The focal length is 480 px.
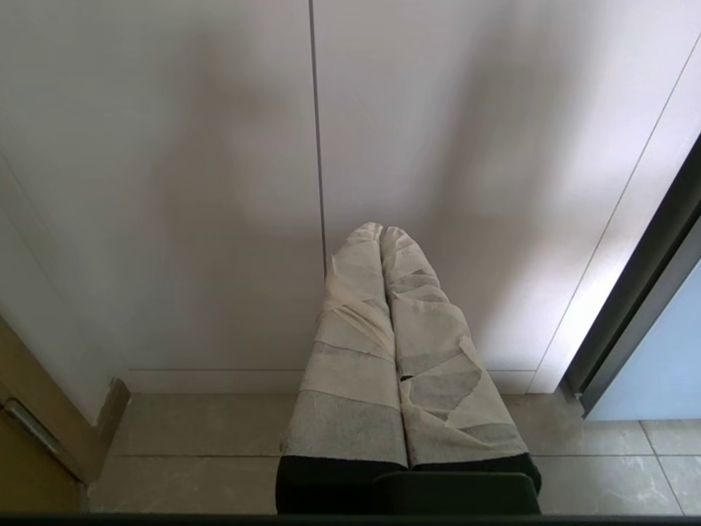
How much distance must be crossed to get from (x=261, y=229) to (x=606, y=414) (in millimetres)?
849

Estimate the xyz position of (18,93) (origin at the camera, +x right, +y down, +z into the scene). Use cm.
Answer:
(-41.4, -21.1, 58.4)

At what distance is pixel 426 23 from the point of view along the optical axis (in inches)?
21.69

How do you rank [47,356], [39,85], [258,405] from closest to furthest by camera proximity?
[39,85]
[47,356]
[258,405]

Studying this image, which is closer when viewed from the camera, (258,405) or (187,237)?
(187,237)

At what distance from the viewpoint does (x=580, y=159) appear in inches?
27.11

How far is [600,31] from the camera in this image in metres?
0.56

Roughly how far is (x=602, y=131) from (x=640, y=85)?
6.8 cm

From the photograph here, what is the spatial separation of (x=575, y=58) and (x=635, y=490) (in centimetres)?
87.1

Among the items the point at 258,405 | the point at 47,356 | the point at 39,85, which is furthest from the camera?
the point at 258,405

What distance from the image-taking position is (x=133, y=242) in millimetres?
772

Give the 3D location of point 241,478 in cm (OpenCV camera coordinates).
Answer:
(-23.0, 44.9, 99.0)

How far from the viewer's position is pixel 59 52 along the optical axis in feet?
1.81

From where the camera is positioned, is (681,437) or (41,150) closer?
(41,150)

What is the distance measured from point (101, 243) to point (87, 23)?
353mm

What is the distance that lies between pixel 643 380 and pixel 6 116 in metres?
1.16

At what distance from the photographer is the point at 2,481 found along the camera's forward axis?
0.70 meters

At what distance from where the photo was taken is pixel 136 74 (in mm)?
577

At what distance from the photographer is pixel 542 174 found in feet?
2.31

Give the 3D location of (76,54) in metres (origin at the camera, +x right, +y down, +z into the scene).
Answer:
(-0.324, -0.246, 0.555)

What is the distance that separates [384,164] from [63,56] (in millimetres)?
419

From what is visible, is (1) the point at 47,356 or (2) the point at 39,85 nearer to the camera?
(2) the point at 39,85

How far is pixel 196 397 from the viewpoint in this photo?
111.5 cm
